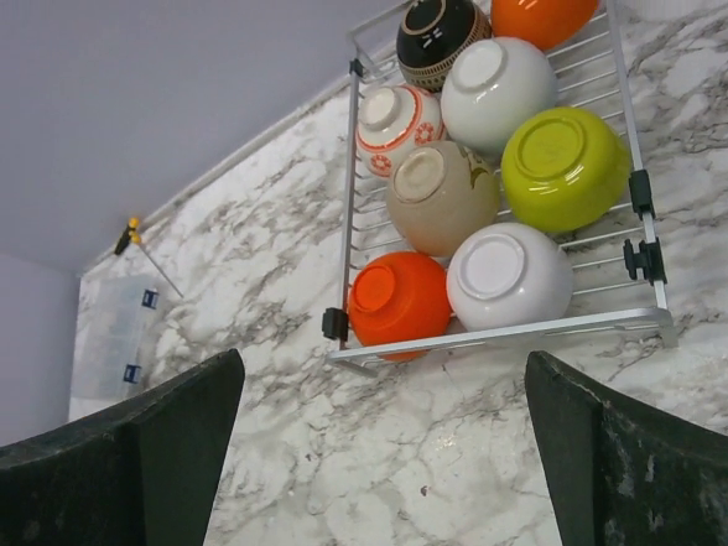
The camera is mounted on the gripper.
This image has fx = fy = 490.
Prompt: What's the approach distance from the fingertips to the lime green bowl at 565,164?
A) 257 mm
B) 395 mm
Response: A) 257 mm

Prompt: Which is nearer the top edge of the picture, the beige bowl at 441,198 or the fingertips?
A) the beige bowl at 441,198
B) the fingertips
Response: A) the beige bowl at 441,198

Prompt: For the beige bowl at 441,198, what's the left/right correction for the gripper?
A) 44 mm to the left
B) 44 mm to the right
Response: B) 44 mm to the right

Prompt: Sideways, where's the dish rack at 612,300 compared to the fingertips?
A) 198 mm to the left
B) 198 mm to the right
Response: B) 198 mm to the right

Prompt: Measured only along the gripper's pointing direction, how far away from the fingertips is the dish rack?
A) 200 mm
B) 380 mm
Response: A) 200 mm

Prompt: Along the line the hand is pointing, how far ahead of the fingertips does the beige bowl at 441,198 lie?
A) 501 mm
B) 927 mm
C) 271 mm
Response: C) 271 mm

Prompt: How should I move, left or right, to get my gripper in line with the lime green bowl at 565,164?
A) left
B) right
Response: B) right

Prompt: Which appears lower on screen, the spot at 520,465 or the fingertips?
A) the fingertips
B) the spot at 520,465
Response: B) the spot at 520,465

